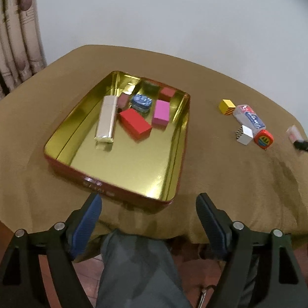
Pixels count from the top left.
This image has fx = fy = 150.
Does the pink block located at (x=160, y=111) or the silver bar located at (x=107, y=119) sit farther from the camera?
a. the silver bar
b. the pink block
b.

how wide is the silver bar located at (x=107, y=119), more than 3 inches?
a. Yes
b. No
b.

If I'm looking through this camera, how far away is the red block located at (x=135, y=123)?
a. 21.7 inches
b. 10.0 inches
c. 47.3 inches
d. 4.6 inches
b.

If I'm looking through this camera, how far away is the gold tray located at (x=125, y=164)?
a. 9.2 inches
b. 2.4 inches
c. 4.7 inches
a.

